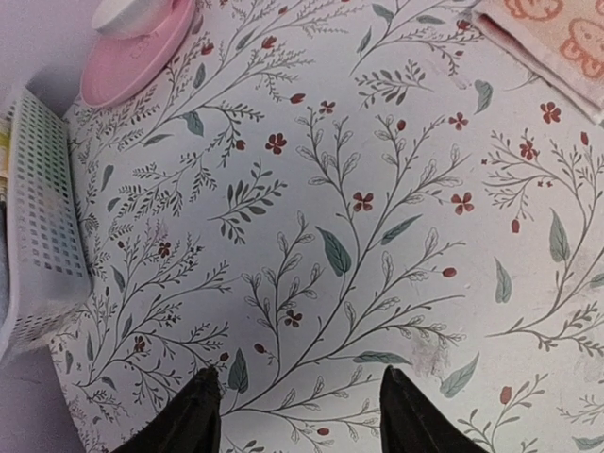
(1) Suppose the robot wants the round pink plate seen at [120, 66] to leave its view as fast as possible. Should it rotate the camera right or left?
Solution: right
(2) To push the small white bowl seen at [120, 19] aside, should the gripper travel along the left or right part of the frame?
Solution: left
